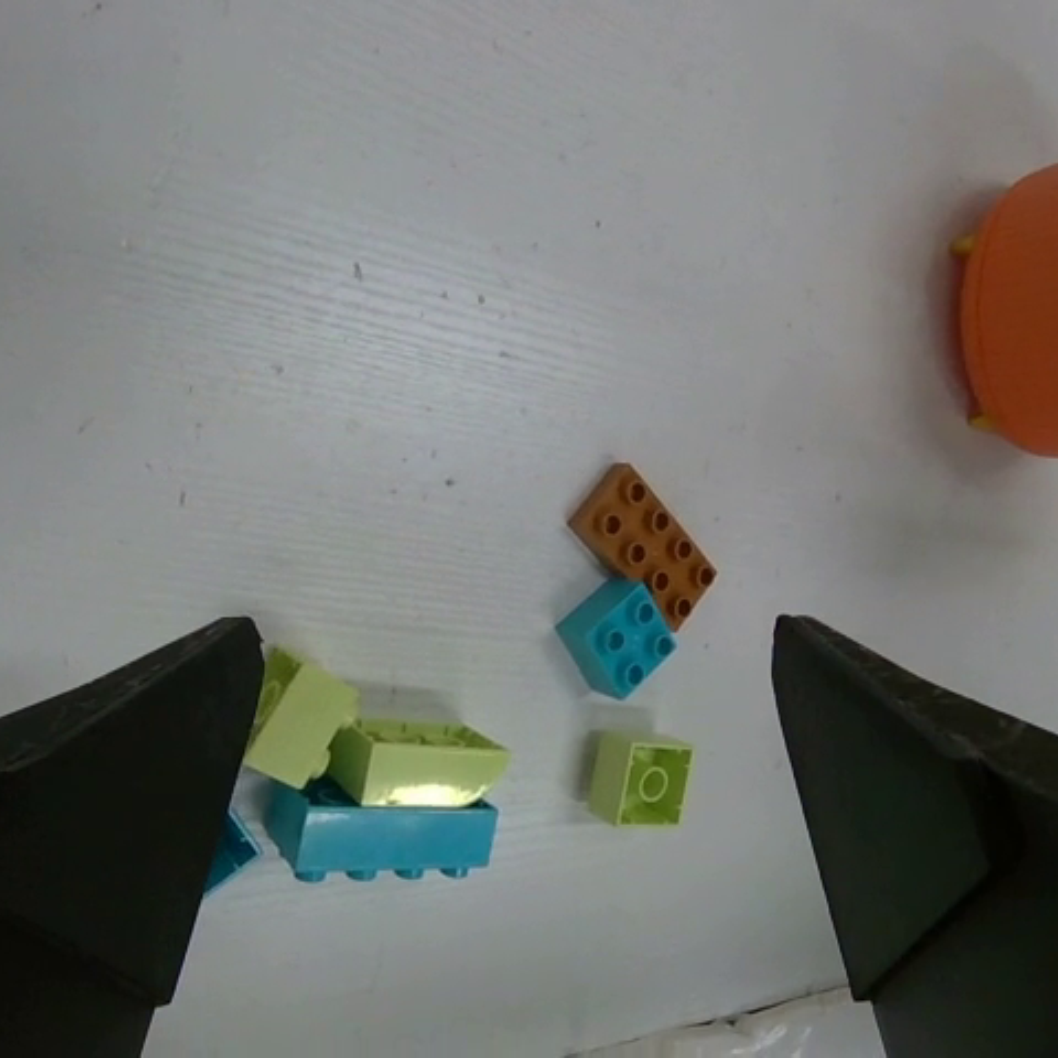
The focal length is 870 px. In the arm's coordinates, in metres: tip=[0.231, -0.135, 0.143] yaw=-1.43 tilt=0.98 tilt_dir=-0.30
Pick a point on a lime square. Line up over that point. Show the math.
Lime square: at (642, 776)
Going straight down, the gripper lands at: (291, 580)
Gap right in the picture ~ 0.122 m
Gap up in the picture ~ -0.078 m
Picture right, in the arm's axes = (cos(yaw), sin(yaw)) = (cos(-1.43), sin(-1.43)) = (0.140, -0.990)
Picture up, in the arm's axes = (-sin(yaw), cos(yaw)) = (0.990, 0.140)
Move = gap right * picture right + gap up * picture up = 0.122 * (0.140, -0.990) + (-0.078) * (0.990, 0.140) = (-0.060, -0.132) m
Target = tip + move = (0.231, -0.135) + (-0.060, -0.132) = (0.171, -0.267) m
Length of the move = sqrt((-0.060)**2 + (-0.132)**2) = 0.145 m
Lined up before moving (within 0.02 m)? 0.145 >= 0.02, so no
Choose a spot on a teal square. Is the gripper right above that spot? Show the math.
Teal square: at (618, 635)
Going straight down, the gripper lands at: (291, 580)
Gap right in the picture ~ 0.111 m
Gap up in the picture ~ -0.025 m
Picture right, in the arm's axes = (cos(yaw), sin(yaw)) = (cos(-1.43), sin(-1.43)) = (0.140, -0.990)
Picture up, in the arm's axes = (-sin(yaw), cos(yaw)) = (0.990, 0.140)
Move = gap right * picture right + gap up * picture up = 0.111 * (0.140, -0.990) + (-0.025) * (0.990, 0.140) = (-0.009, -0.113) m
Target = tip + move = (0.231, -0.135) + (-0.009, -0.113) = (0.222, -0.248) m
Length of the move = sqrt((-0.009)**2 + (-0.113)**2) = 0.113 m
Lined up (within 0.02 m)? 0.113 >= 0.02, so no
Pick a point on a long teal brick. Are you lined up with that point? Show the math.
Long teal brick: at (380, 834)
Going straight down, the gripper lands at: (291, 580)
Gap right in the picture ~ 0.017 m
Gap up in the picture ~ -0.074 m
Picture right, in the arm's axes = (cos(yaw), sin(yaw)) = (cos(-1.43), sin(-1.43)) = (0.140, -0.990)
Picture up, in the arm's axes = (-sin(yaw), cos(yaw)) = (0.990, 0.140)
Move = gap right * picture right + gap up * picture up = 0.017 * (0.140, -0.990) + (-0.074) * (0.990, 0.140) = (-0.071, -0.027) m
Target = tip + move = (0.231, -0.135) + (-0.071, -0.027) = (0.160, -0.162) m
Length of the move = sqrt((-0.071)**2 + (-0.027)**2) = 0.076 m
Lined up (within 0.02 m)? 0.076 >= 0.02, so no
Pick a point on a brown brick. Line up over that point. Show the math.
Brown brick: at (644, 543)
Going straight down, the gripper lands at: (291, 580)
Gap right in the picture ~ 0.129 m
Gap up in the picture ~ 0.008 m
Picture right, in the arm's axes = (cos(yaw), sin(yaw)) = (cos(-1.43), sin(-1.43)) = (0.140, -0.990)
Picture up, in the arm's axes = (-sin(yaw), cos(yaw)) = (0.990, 0.140)
Move = gap right * picture right + gap up * picture up = 0.129 * (0.140, -0.990) + 0.008 * (0.990, 0.140) = (0.026, -0.127) m
Target = tip + move = (0.231, -0.135) + (0.026, -0.127) = (0.257, -0.262) m
Length of the move = sqrt(0.026**2 + (-0.127)**2) = 0.130 m
Lined up before moving (within 0.02 m)? 0.130 >= 0.02, so no
